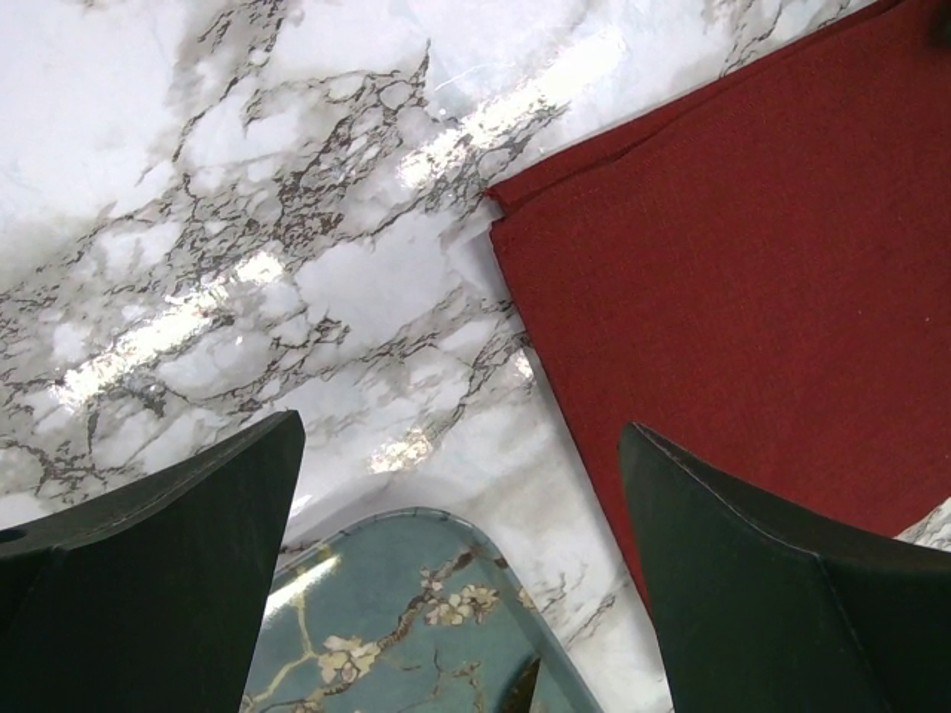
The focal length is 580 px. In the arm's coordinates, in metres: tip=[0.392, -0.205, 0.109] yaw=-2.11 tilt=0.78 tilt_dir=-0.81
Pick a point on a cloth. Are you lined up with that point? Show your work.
Cloth: at (728, 266)
Where the gripper would land if lowered straight down: (406, 381)
Offset right in the picture ~ 0.145 m
Offset up in the picture ~ 0.046 m
Picture right, in the arm's axes = (cos(yaw), sin(yaw)) = (cos(-2.11), sin(-2.11)) = (-0.513, -0.858)
Picture up, in the arm's axes = (-sin(yaw), cos(yaw)) = (0.858, -0.513)
Move = offset right * picture right + offset up * picture up = 0.145 * (-0.513, -0.858) + 0.046 * (0.858, -0.513) = (-0.035, -0.148) m
Target = tip + move = (0.392, -0.205) + (-0.035, -0.148) = (0.357, -0.353) m
Length of the move = sqrt((-0.035)**2 + (-0.148)**2) = 0.152 m
Lined up (within 0.02 m)? 0.152 >= 0.02, so no
